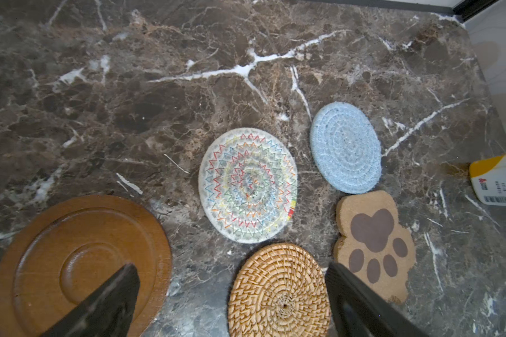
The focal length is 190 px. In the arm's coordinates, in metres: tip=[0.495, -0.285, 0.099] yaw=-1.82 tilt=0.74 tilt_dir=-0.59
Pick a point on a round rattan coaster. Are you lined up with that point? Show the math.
Round rattan coaster: pixel (278, 300)
Going straight down, the gripper lands at: (203, 249)
Error right in the image ≈ 0.073 m
Error up in the image ≈ -0.047 m
Image right, in the arm's axes = (cos(yaw), sin(yaw)) = (cos(-1.82), sin(-1.82)) = (-0.247, -0.969)
Image up, in the arm's axes = (-sin(yaw), cos(yaw)) = (0.969, -0.247)
Move = error right × image right + error up × image up = 0.073 × (-0.247, -0.969) + (-0.047) × (0.969, -0.247) = (-0.064, -0.059) m
Target = tip + move = (0.495, -0.285) + (-0.064, -0.059) = (0.431, -0.344) m
Distance to move = √((-0.064)² + (-0.059)²) = 0.087 m
Lined up (within 0.02 m)? 0.087 ≥ 0.02, so no
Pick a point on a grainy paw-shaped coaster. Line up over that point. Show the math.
Grainy paw-shaped coaster: pixel (374, 249)
Going straight down, the gripper lands at: (203, 249)
Error right in the image ≈ 0.196 m
Error up in the image ≈ -0.009 m
Image right, in the arm's axes = (cos(yaw), sin(yaw)) = (cos(-1.82), sin(-1.82)) = (-0.247, -0.969)
Image up, in the arm's axes = (-sin(yaw), cos(yaw)) = (0.969, -0.247)
Move = error right × image right + error up × image up = 0.196 × (-0.247, -0.969) + (-0.009) × (0.969, -0.247) = (-0.057, -0.188) m
Target = tip + move = (0.495, -0.285) + (-0.057, -0.188) = (0.438, -0.473) m
Distance to move = √((-0.057)² + (-0.188)²) = 0.196 m
Lined up already (within 0.02 m)? 0.196 ≥ 0.02, so no
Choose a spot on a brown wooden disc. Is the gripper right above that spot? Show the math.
Brown wooden disc: pixel (96, 232)
Going straight down, the gripper lands at: (203, 249)
Error right in the image ≈ -0.083 m
Error up in the image ≈ 0.016 m
Image right, in the arm's axes = (cos(yaw), sin(yaw)) = (cos(-1.82), sin(-1.82)) = (-0.247, -0.969)
Image up, in the arm's axes = (-sin(yaw), cos(yaw)) = (0.969, -0.247)
Move = error right × image right + error up × image up = -0.083 × (-0.247, -0.969) + 0.016 × (0.969, -0.247) = (0.036, 0.076) m
Target = tip + move = (0.495, -0.285) + (0.036, 0.076) = (0.531, -0.209) m
Distance to move = √(0.036² + 0.076²) = 0.084 m
Lined up (within 0.02 m)? 0.084 ≥ 0.02, so no
